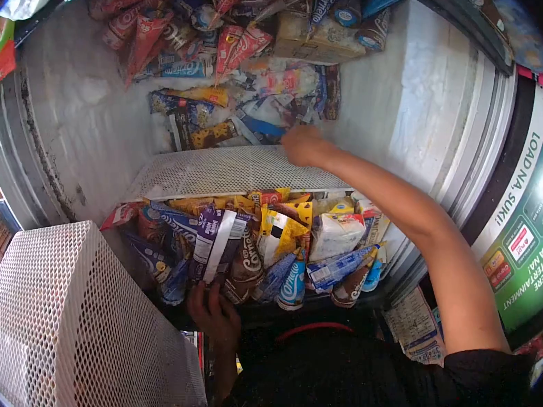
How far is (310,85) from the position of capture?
550mm

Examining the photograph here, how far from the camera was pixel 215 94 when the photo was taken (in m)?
0.493

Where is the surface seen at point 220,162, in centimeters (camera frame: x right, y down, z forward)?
(-10.8, -8.9, 43.9)

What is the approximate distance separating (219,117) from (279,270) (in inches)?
17.68

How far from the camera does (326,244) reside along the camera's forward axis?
32.9 centimetres

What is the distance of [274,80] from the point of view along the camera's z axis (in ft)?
1.742

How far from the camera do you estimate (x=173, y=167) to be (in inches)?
16.40

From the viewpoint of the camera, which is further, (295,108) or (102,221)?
(295,108)

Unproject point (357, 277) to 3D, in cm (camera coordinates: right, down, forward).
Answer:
(14.9, 12.6, 33.0)

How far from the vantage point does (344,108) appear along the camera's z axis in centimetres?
52.0

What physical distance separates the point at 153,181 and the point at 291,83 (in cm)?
46.0

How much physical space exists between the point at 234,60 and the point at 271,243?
1.206 feet

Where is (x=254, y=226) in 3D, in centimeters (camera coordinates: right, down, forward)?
(-2.5, 3.3, 30.7)

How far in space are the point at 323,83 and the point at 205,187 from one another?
0.424 metres

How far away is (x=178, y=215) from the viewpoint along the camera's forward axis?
0.301 metres

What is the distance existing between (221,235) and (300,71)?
51.7 centimetres

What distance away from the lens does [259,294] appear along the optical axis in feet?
1.215

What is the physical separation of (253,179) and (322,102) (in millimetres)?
319

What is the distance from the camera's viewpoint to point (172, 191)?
0.344 meters
